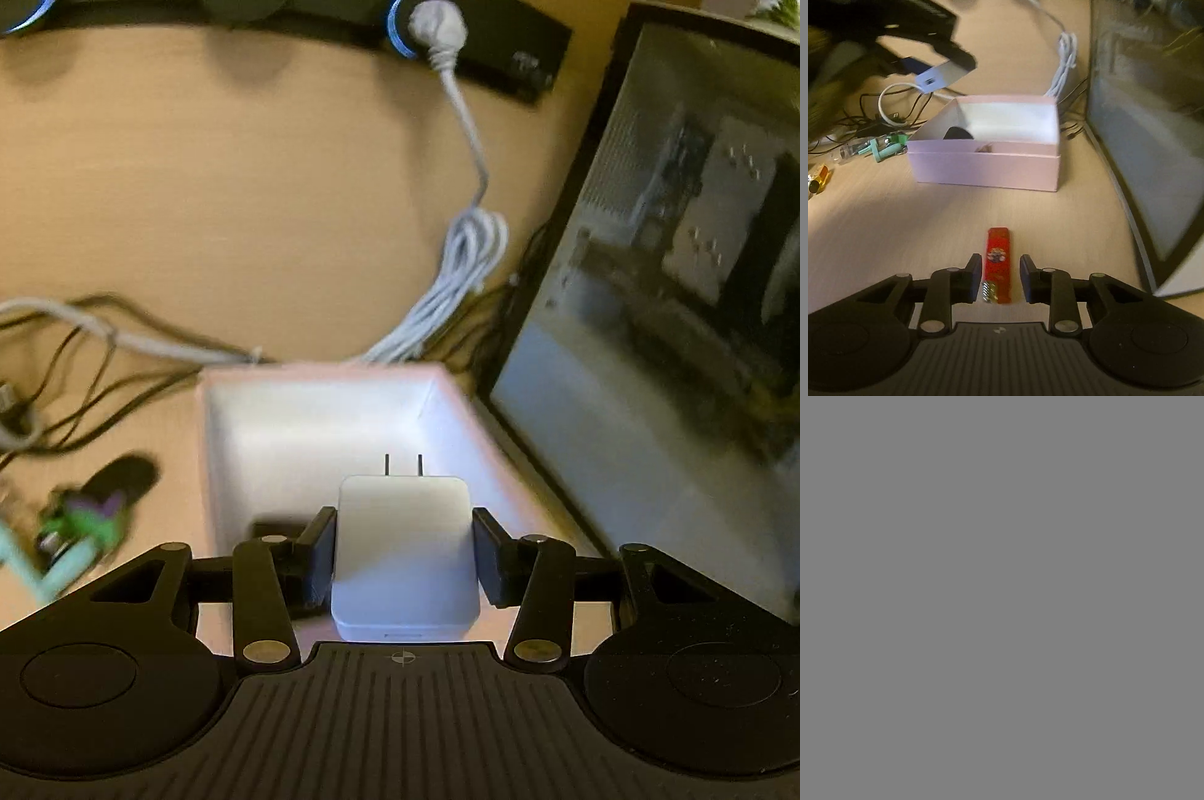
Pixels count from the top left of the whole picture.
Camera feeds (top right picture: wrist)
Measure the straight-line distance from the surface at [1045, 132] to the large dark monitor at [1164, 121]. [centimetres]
27.1 cm
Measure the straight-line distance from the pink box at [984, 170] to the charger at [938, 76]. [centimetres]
13.6 cm
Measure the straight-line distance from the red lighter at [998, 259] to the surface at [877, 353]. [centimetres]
16.0 cm
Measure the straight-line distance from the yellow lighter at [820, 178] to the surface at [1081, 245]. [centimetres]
44.0 cm
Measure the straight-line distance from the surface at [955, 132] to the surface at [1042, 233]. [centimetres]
20.4 cm
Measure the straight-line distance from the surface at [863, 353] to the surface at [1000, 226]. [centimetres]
21.1 cm
